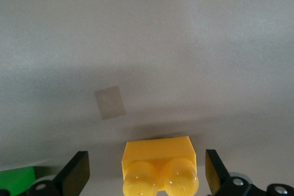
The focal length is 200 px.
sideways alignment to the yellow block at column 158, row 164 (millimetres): 8 to the right
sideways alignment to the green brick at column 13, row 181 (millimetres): 119 to the left
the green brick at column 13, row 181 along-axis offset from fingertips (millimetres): 6
